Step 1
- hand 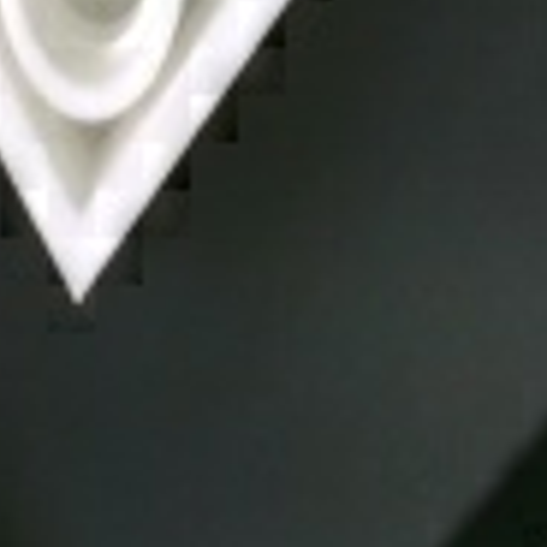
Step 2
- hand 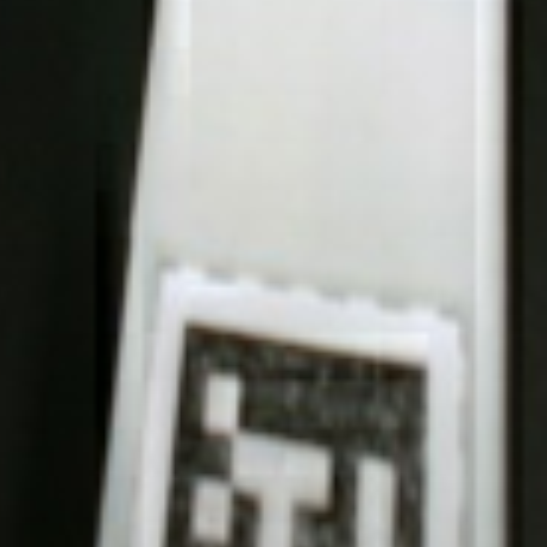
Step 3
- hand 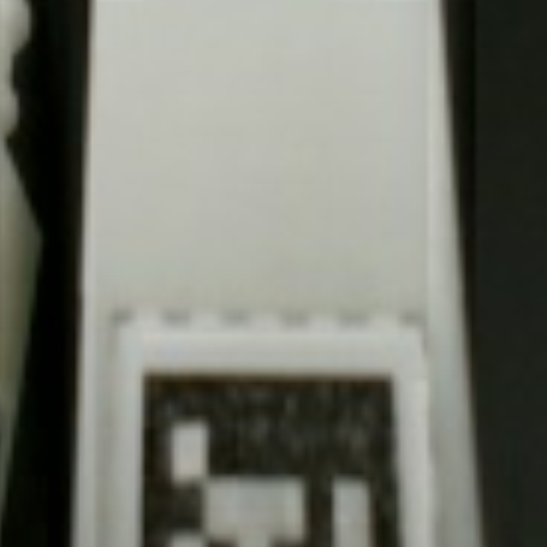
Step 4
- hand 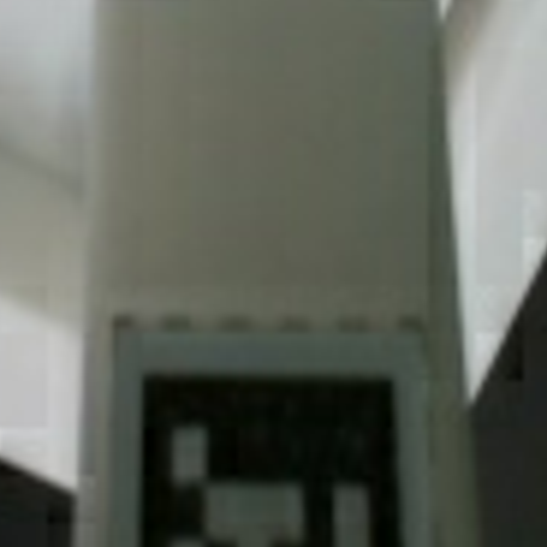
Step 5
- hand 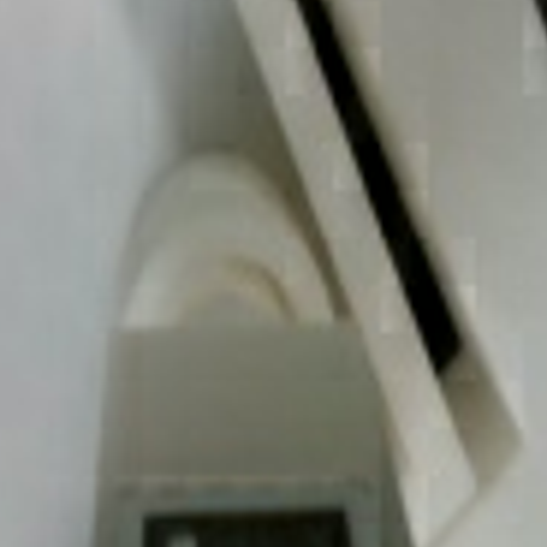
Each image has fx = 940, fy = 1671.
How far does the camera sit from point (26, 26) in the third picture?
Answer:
15.3 cm
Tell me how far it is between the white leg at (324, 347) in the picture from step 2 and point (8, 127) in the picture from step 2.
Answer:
5.6 cm
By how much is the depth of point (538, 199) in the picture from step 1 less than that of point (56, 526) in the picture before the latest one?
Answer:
5.6 cm
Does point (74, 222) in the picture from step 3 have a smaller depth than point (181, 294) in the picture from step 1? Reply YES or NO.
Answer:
YES
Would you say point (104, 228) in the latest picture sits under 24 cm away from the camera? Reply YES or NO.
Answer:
YES
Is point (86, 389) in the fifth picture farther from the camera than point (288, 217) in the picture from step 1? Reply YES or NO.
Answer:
NO
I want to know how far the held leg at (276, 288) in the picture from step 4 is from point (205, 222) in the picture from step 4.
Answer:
0.6 cm
